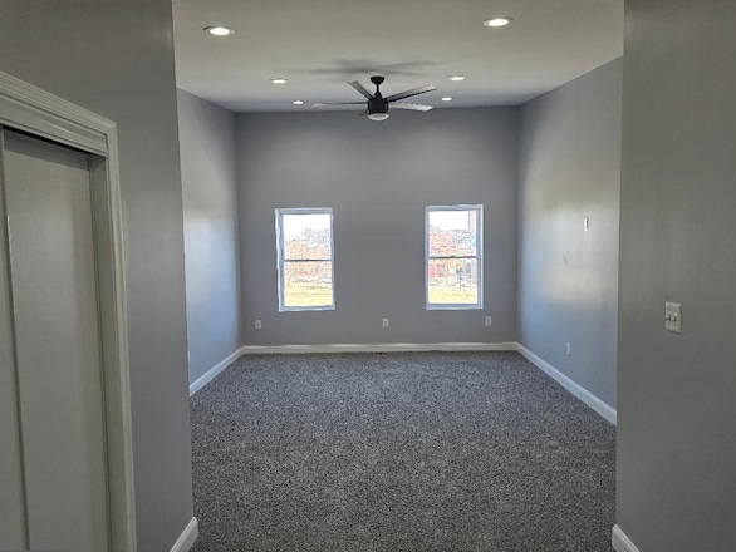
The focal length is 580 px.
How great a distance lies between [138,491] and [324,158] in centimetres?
544

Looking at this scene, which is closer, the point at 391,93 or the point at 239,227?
the point at 391,93

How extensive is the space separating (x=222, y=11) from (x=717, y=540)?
3381mm

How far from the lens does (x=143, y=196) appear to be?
2.46 m

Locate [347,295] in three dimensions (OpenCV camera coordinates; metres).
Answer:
(-0.26, 0.25, 7.43)

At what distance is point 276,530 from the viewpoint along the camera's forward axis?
3054 millimetres

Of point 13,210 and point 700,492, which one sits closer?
point 13,210

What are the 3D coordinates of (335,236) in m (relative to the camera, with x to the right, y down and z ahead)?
(-0.40, -0.50, 7.35)

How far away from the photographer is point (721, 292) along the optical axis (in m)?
1.93

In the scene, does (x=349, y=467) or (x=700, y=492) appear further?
(x=349, y=467)

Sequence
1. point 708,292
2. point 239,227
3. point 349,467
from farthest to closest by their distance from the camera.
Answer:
point 239,227
point 349,467
point 708,292

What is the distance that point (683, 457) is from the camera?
2.18m

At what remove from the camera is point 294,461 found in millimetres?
3975

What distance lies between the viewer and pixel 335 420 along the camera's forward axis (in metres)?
4.83

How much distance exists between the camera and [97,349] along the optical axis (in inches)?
85.1

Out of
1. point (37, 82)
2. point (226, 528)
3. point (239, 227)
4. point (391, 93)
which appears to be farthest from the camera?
point (239, 227)

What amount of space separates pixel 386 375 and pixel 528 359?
71.0 inches

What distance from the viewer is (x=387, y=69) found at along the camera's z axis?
4913 millimetres

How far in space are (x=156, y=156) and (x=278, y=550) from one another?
197cm

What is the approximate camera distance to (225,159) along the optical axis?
22.4 feet

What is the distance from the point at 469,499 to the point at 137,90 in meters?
2.73

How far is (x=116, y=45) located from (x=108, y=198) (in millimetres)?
592

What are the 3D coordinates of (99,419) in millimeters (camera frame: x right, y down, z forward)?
(-1000, 537, 2174)
